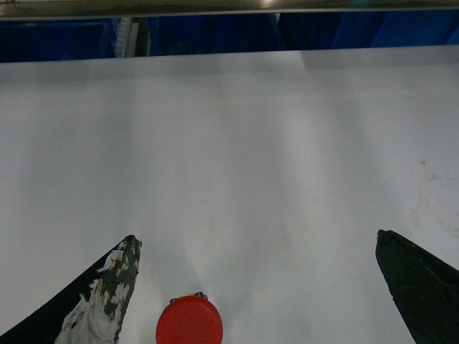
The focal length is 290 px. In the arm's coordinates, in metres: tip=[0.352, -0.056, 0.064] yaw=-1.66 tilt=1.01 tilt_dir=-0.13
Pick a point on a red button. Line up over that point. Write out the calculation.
Red button: at (189, 322)
Where the gripper would land: (239, 293)
Error right in the image ≈ -0.031 m
Error up in the image ≈ -0.023 m
Image right, in the arm's axes = (cos(yaw), sin(yaw)) = (cos(-1.66), sin(-1.66)) = (-0.089, -0.996)
Image up, in the arm's axes = (-sin(yaw), cos(yaw)) = (0.996, -0.089)
Move = error right × image right + error up × image up = -0.031 × (-0.089, -0.996) + (-0.023) × (0.996, -0.089) = (-0.020, 0.033) m
Goal = tip + move = (0.352, -0.056) + (-0.020, 0.033) = (0.332, -0.023) m
Distance to move = √((-0.020)² + 0.033²) = 0.039 m
Lined up to begin with (within 0.02 m)? 0.039 ≥ 0.02, so no
